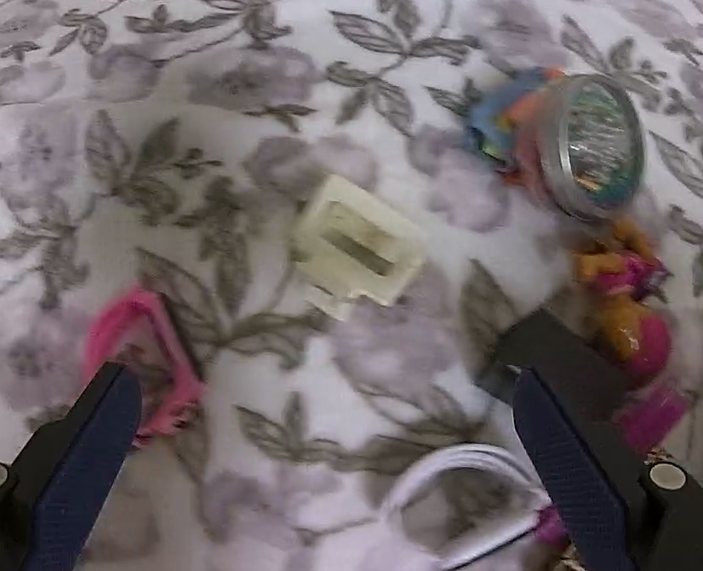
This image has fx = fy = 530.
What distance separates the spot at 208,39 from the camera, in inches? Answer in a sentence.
I'd say 11.4 inches.
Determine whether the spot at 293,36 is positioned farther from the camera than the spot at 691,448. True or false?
True
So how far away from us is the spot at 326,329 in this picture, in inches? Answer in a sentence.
Its depth is about 8.9 inches.
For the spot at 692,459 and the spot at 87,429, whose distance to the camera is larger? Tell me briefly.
Farther: the spot at 692,459
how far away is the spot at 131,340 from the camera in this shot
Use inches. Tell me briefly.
Approximately 8.7 inches.
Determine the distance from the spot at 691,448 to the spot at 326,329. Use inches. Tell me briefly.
Just about 7.3 inches.
